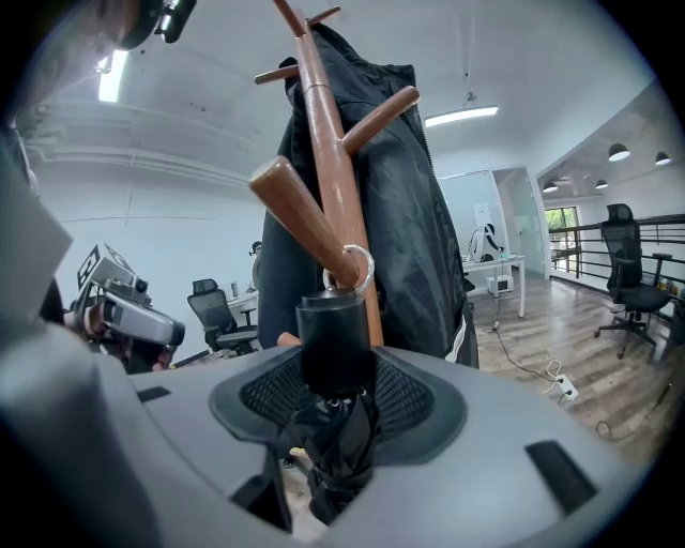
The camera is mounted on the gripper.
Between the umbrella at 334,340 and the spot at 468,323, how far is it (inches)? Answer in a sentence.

The spot at 468,323 and the umbrella at 334,340 sit about 6.5 inches from each other.

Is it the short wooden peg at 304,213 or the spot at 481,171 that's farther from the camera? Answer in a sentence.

Looking at the short wooden peg at 304,213 and the spot at 481,171, the one further back is the spot at 481,171.

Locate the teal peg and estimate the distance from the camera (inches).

I can't spot any teal peg.

